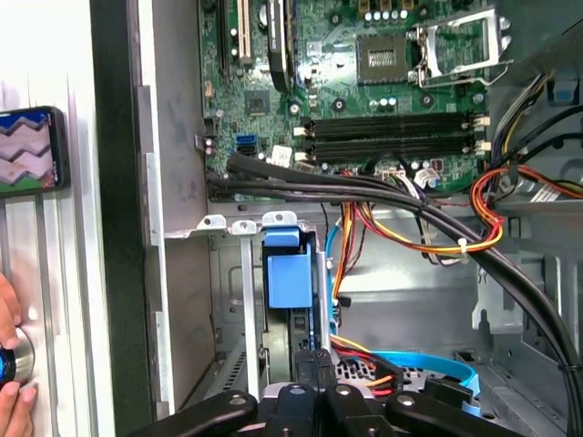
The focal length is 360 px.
After the phone and the small chip at <256, 99> trade places, the phone ends up on which side of where it started in the image, right or left?
right
Which horizontal direction in the image must a gripper holding the phone go to deliver it to the small chip at <256, 99>, right or left?
right
